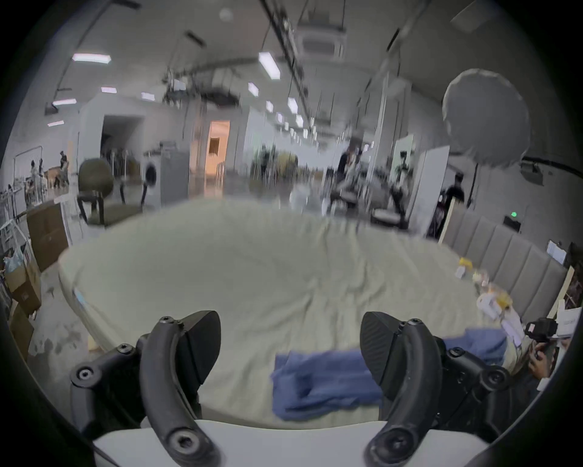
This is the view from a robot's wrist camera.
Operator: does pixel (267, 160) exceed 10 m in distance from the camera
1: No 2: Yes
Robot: 1: No
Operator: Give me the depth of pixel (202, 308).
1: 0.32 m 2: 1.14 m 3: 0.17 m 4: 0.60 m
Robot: 1: 0.32 m
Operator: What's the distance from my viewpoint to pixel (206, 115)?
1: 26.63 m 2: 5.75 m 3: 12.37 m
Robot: 2: 5.75 m
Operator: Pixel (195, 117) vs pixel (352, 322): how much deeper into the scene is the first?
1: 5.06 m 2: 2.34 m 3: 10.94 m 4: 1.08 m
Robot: 1: 5.06 m
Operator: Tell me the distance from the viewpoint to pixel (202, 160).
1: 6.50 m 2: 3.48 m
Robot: 1: 6.50 m
